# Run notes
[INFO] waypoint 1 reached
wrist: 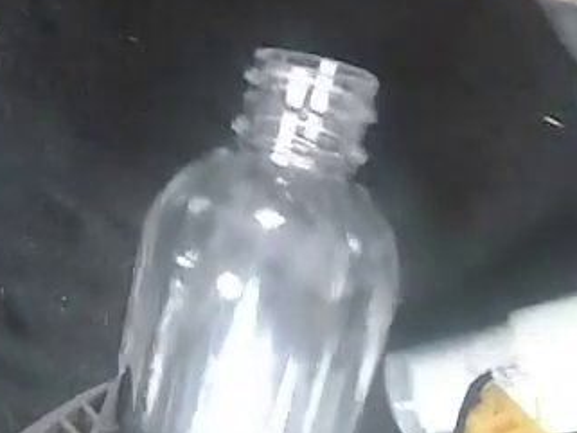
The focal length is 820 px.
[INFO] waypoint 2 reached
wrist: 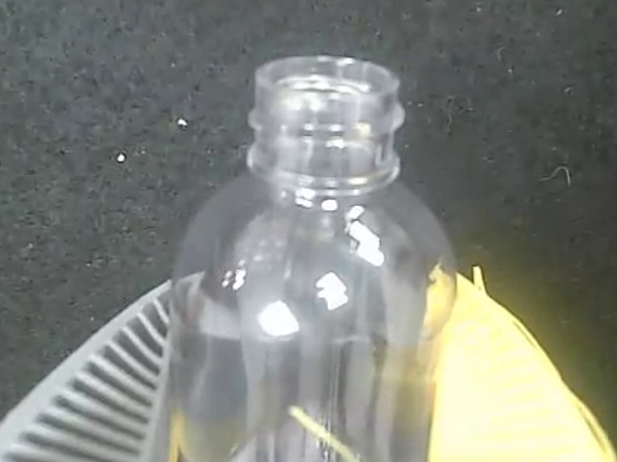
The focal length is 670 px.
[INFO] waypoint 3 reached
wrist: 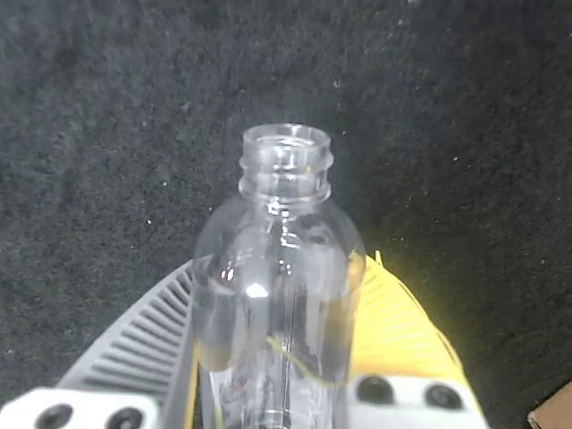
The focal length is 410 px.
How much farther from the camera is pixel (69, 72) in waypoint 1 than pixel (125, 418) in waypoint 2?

2.0 in

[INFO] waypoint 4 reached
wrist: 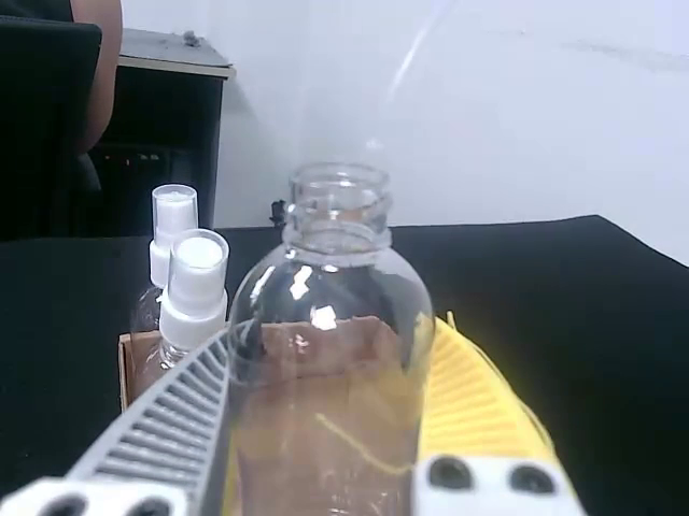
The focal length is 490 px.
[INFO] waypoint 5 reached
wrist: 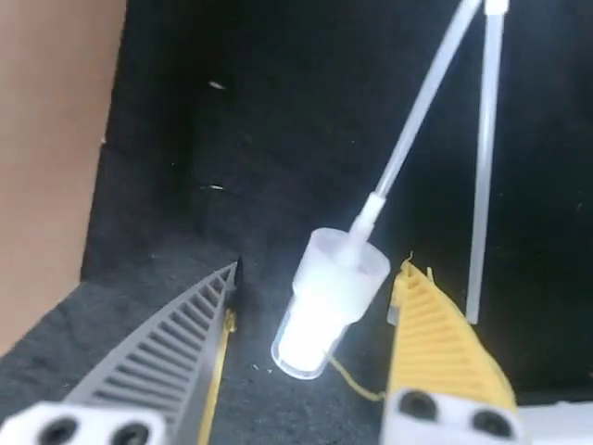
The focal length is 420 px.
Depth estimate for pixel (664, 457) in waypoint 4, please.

13.3 in

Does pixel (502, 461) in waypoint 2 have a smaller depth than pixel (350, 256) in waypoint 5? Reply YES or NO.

YES

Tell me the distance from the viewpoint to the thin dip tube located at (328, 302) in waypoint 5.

4.5 in

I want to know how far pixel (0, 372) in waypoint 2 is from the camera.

6.3 in

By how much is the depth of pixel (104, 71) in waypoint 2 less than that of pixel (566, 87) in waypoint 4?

25.6 in

